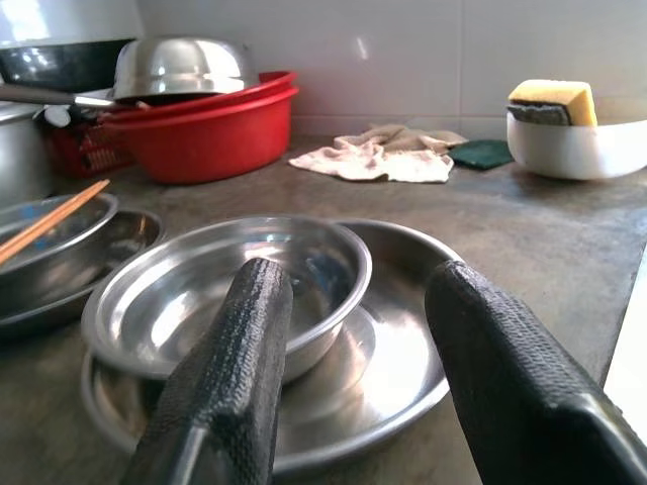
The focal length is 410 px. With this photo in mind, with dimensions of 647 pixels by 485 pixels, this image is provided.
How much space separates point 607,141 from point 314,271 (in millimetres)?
281

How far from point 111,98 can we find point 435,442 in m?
0.554

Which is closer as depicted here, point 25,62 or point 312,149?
point 312,149

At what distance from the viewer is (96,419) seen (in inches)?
6.04

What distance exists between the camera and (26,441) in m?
0.192

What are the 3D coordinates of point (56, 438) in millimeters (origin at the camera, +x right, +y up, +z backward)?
(-126, -95, -191)

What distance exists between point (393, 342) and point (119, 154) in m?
0.653

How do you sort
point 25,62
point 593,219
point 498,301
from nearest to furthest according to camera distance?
point 498,301
point 593,219
point 25,62

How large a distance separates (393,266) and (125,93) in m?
0.454

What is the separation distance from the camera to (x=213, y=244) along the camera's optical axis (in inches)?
10.24

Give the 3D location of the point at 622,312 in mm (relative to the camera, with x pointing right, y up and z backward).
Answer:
(159, -41, -220)

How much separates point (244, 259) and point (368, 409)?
0.122 metres

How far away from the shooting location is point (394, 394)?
187mm

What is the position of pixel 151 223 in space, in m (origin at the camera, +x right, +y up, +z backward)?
(-0.148, 0.010, -0.347)

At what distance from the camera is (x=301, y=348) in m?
0.177

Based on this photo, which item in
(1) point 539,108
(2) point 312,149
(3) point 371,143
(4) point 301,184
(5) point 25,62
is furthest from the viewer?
(5) point 25,62

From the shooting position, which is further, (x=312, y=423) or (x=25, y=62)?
(x=25, y=62)

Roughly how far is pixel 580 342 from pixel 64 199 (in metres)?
0.403

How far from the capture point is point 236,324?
69 mm

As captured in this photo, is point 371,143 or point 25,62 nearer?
point 371,143

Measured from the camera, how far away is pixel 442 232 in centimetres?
33.1

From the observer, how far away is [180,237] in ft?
0.840

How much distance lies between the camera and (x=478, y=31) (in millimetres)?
496
